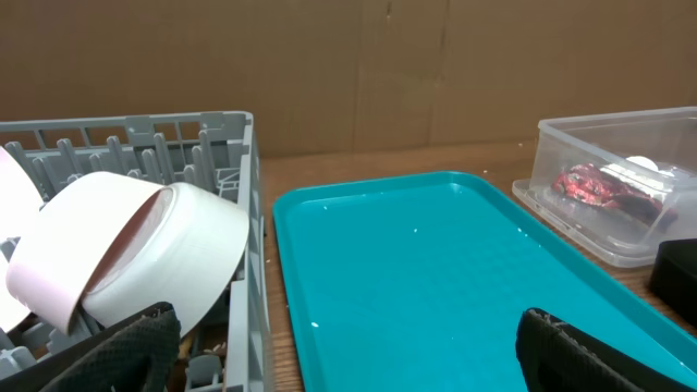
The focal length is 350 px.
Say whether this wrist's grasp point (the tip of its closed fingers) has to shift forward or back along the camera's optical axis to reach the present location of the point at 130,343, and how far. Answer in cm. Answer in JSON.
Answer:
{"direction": "back", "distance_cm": 2.0}

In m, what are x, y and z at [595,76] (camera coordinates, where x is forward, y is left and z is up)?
(0.675, -0.472, 0.231)

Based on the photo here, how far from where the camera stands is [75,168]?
1.468ft

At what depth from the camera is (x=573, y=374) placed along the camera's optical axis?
7.3cm

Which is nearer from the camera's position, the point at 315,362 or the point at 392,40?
the point at 315,362

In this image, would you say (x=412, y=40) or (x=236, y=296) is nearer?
(x=236, y=296)

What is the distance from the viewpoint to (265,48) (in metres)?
0.524

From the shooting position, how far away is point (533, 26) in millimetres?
596

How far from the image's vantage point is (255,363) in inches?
7.86

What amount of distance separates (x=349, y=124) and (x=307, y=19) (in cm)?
17.7

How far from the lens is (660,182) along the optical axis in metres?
0.336

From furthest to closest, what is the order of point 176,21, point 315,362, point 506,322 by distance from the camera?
point 176,21 → point 506,322 → point 315,362

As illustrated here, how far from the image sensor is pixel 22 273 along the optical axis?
8.14 inches

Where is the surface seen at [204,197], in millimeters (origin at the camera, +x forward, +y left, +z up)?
(239, 99, -1)

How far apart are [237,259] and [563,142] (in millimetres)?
389

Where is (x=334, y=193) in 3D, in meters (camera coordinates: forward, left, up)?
(0.488, 0.021, 0.005)

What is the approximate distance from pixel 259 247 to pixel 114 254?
12.7 cm

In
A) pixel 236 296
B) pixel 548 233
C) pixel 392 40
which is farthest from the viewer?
pixel 392 40

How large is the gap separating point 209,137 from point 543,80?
59.5cm

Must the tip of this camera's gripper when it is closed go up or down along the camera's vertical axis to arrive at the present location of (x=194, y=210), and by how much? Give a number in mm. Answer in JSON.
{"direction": "up", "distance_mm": 25}

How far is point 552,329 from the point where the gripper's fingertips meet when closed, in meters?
0.050

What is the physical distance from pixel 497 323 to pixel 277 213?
0.262 m

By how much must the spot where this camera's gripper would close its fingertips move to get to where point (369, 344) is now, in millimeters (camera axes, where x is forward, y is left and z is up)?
(189, -17, -85)

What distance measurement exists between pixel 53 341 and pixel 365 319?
23.2cm

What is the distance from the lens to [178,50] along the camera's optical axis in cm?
50.2

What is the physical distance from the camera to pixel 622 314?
1.042 ft
